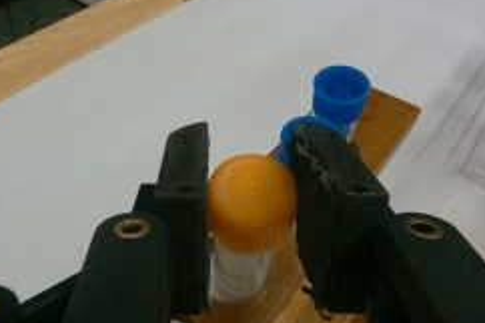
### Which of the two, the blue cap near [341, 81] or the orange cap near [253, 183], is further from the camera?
The blue cap.

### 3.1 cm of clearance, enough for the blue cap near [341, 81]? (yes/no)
Yes.

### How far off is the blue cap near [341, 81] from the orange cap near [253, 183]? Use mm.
58 mm.

